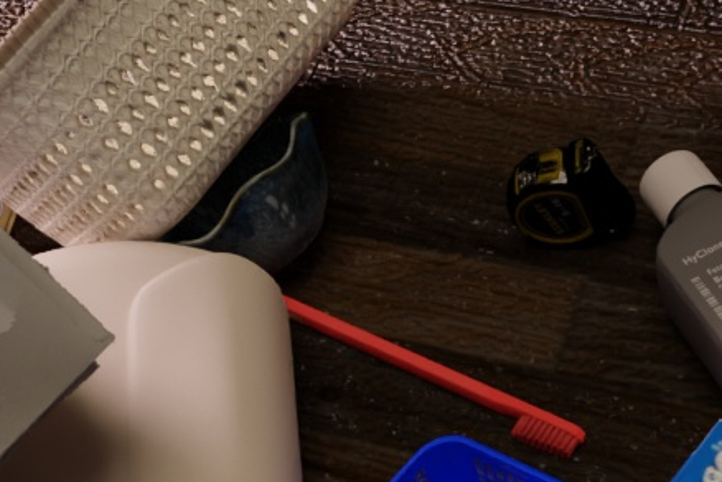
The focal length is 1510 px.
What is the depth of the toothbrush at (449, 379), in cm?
79.3
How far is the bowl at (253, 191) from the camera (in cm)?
83.0
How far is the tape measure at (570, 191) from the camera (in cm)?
80.5
